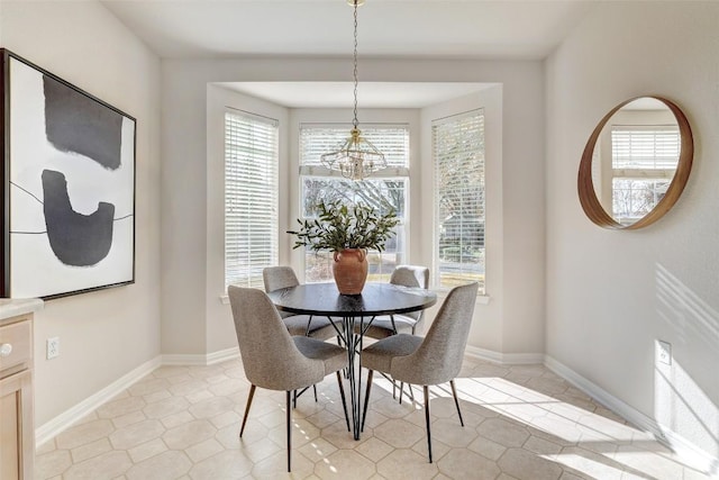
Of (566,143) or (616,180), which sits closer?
(616,180)

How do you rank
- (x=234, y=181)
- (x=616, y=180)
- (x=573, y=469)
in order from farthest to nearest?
(x=234, y=181) → (x=616, y=180) → (x=573, y=469)

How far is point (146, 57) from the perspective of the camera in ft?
9.73

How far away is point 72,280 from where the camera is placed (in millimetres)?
2137

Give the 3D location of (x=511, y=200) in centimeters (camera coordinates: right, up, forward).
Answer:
(140, 36, 318)

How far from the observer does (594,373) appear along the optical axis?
2.52 metres

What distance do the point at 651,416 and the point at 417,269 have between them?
66.9 inches

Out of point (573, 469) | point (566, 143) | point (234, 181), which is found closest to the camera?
point (573, 469)

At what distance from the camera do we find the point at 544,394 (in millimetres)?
2561

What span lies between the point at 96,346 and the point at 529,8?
3.91 metres

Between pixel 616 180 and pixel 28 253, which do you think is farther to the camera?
pixel 616 180

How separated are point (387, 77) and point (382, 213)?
4.49ft

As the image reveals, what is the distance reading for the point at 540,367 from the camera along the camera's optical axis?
3.09 meters

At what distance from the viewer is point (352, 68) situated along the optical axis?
3154 mm

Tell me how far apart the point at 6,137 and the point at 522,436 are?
3.17 metres

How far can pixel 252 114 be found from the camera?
3.46m

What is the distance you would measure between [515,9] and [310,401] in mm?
3187

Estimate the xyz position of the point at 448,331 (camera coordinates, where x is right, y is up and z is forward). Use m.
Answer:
(0.46, -0.47, 1.80)

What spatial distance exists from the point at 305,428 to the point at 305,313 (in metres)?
0.81

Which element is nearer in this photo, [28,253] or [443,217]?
[28,253]

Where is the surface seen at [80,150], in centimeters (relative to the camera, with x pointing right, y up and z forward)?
(-175, 56, 218)

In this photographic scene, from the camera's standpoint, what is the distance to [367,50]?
120 inches

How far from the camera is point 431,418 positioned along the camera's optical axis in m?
2.23
